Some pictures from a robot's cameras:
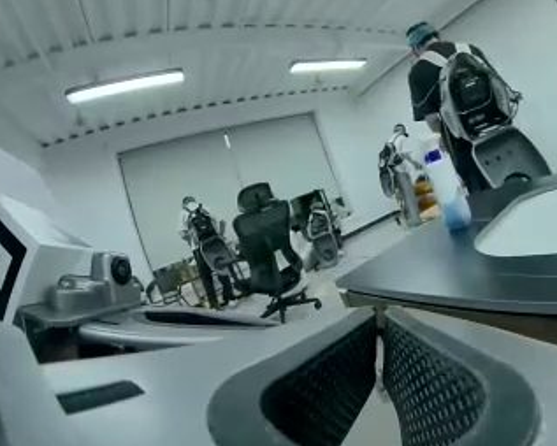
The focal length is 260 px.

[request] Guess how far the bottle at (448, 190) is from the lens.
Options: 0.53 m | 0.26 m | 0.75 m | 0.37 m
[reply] 0.37 m
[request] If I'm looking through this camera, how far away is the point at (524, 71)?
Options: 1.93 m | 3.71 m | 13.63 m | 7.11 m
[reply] 1.93 m
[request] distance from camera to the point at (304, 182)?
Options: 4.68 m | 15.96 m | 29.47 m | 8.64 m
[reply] 4.68 m
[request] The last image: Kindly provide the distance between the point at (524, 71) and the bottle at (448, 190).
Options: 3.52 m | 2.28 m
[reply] 3.52 m
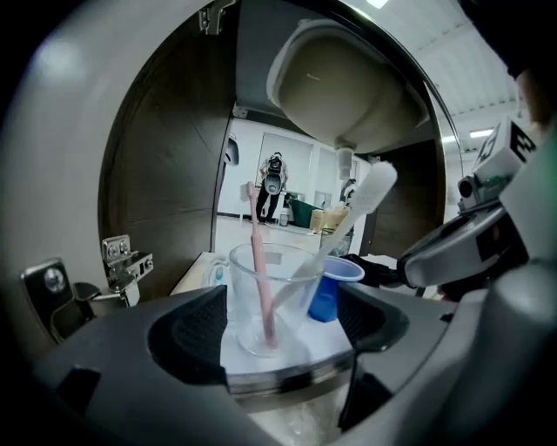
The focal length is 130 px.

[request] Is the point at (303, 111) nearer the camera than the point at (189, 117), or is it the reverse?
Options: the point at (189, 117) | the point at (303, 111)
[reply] the point at (189, 117)
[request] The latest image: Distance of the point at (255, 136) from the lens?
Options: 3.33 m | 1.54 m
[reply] 3.33 m
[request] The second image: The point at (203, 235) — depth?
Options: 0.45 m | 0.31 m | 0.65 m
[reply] 0.31 m
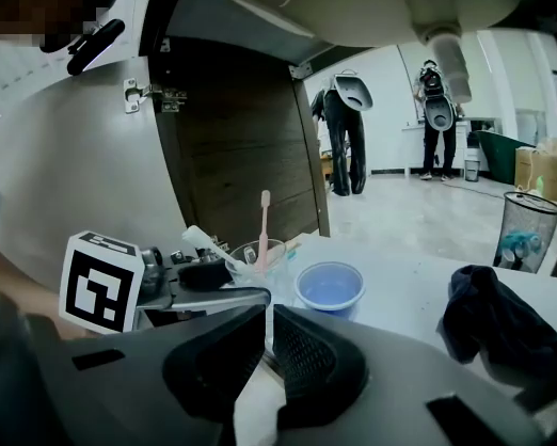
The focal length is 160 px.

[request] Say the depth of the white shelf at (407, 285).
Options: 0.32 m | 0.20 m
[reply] 0.20 m
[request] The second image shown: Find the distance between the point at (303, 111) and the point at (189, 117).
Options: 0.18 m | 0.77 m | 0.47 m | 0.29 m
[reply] 0.29 m
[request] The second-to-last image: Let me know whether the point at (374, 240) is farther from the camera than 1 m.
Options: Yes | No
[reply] No
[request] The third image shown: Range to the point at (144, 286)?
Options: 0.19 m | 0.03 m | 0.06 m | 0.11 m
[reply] 0.11 m
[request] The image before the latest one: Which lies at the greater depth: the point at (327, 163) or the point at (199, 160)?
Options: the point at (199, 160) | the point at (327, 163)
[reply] the point at (327, 163)
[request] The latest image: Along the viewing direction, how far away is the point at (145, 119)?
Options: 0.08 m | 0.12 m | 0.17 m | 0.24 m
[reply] 0.17 m
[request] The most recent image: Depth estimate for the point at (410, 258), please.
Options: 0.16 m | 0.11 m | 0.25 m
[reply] 0.25 m
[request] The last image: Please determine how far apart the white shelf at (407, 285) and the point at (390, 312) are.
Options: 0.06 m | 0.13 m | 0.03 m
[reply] 0.06 m
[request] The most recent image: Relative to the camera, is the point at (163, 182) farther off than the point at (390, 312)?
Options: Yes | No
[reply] Yes
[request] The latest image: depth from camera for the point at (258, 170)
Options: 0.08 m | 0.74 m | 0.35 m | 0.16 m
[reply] 0.35 m
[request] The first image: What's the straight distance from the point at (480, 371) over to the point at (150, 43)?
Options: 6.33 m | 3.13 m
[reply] 3.13 m
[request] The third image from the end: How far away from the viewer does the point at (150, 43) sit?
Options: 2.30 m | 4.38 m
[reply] 2.30 m
